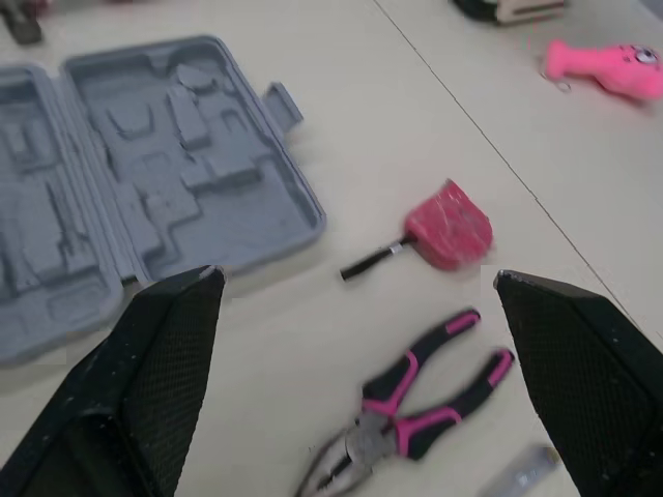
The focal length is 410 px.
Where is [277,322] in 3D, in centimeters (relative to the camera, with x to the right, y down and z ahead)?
(-3.3, 4.3, 24.9)

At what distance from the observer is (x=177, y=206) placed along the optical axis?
0.262m

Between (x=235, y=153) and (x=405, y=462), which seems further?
(x=235, y=153)

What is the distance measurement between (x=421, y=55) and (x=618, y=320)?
391mm

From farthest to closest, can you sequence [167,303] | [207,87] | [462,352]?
[207,87] → [462,352] → [167,303]

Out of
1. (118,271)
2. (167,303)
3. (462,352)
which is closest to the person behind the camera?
(167,303)

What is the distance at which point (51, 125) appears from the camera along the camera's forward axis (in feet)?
0.897

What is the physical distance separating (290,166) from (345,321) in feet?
0.364

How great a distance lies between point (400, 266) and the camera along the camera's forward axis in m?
0.284

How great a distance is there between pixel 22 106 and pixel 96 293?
154 millimetres

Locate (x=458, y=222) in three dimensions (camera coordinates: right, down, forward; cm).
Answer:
(9.1, -2.1, 28.8)

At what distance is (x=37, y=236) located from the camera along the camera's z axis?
0.227m

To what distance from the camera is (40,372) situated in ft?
0.703

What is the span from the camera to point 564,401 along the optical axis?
0.244ft

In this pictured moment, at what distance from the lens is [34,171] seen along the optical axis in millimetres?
260

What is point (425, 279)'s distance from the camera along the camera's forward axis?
0.932 feet

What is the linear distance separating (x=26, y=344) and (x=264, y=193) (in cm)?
15.9

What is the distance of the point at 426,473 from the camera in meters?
0.228

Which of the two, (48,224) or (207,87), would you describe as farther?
(207,87)

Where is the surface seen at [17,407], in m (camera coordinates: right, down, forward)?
(-0.160, 0.079, 0.205)

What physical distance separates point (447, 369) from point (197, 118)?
0.790ft

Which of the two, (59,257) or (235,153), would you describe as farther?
(235,153)

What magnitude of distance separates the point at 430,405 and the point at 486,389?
0.113 ft
